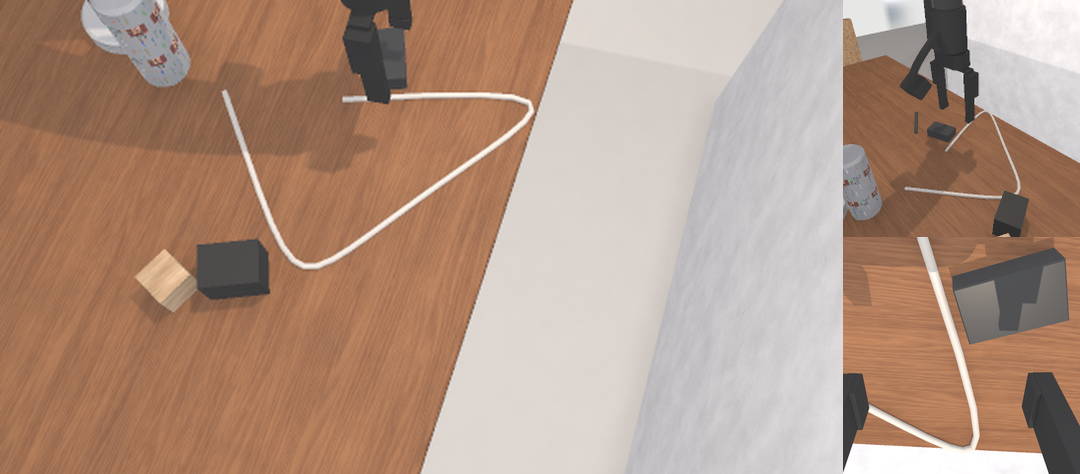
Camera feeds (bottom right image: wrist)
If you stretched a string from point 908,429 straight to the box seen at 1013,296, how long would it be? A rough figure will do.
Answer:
around 6in
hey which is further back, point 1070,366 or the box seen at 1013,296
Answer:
point 1070,366
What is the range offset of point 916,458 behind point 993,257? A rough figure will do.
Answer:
around 19in
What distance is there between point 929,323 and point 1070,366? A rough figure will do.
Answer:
around 4in
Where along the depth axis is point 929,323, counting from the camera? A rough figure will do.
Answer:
around 8in
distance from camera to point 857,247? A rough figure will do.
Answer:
around 6in
